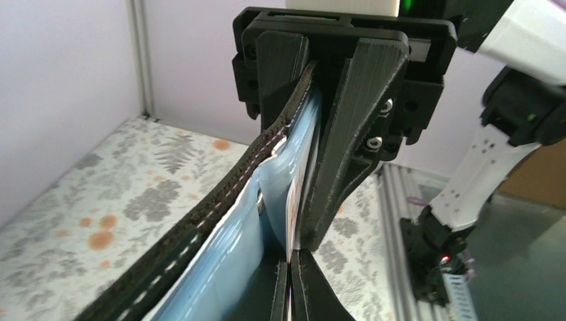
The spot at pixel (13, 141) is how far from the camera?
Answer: approximately 48.1 cm
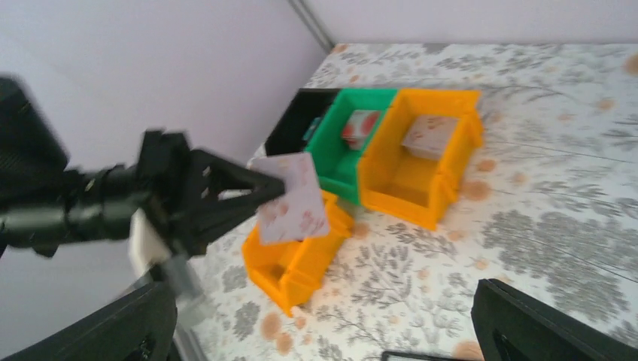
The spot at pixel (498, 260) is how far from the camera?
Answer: approximately 36.7 cm
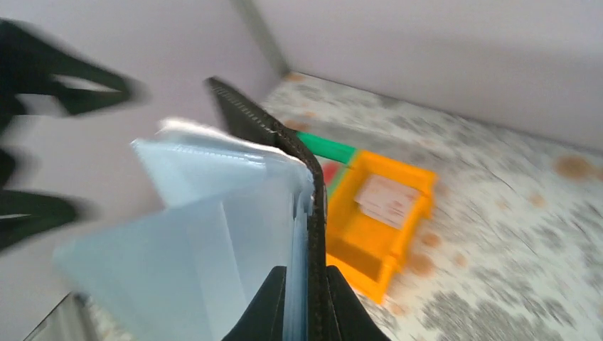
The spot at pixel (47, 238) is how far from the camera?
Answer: approximately 59.5 cm
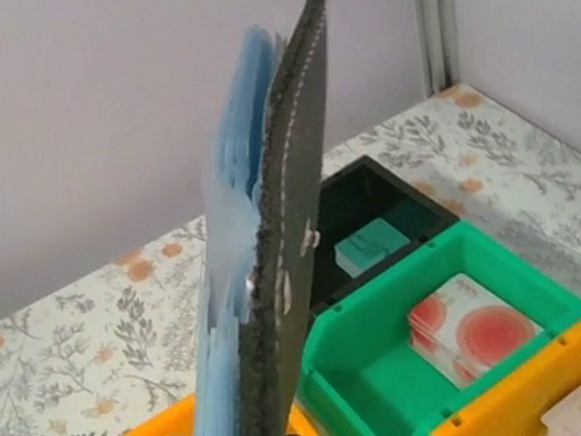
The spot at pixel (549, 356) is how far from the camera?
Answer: approximately 44.3 cm
